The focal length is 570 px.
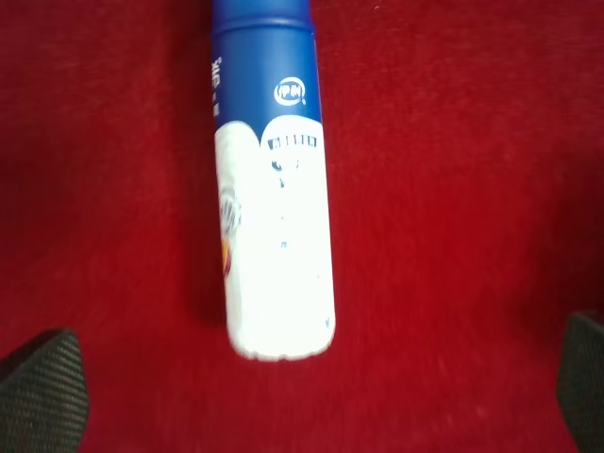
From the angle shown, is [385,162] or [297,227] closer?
[297,227]

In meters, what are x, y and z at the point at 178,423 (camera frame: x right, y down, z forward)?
(-0.064, 0.099, 0.294)

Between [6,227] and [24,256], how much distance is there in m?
0.015

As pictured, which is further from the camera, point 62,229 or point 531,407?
point 531,407

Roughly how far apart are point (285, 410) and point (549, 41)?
23.5 cm

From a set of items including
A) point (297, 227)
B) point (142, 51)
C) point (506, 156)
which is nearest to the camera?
point (297, 227)

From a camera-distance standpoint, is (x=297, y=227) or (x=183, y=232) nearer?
(x=297, y=227)

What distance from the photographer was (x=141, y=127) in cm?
27.7

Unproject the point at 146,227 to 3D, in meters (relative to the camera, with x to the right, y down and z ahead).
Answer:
(-0.077, 0.000, 0.282)

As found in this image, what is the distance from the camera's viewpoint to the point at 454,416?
31.3 centimetres

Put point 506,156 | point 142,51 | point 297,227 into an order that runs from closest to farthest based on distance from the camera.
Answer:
point 297,227 < point 142,51 < point 506,156

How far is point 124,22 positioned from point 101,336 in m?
0.151

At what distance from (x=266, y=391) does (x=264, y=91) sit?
0.153 meters

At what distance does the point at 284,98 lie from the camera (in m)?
0.240

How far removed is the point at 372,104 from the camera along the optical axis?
0.958ft

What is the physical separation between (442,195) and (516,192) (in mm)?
41

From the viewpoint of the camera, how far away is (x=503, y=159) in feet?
1.001

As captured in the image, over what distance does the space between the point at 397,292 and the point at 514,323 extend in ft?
0.223

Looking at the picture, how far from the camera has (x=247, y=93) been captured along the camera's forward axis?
0.783ft

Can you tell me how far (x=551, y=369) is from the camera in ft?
1.048

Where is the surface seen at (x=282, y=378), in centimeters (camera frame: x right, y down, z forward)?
(-1.2, 7.8, 29.9)

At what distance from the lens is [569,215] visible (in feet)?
1.028

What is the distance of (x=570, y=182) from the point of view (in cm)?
31.2
